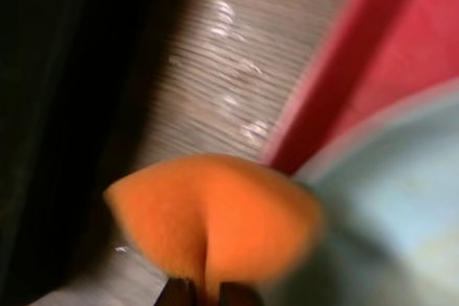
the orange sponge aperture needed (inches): 1.7
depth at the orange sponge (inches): 3.3
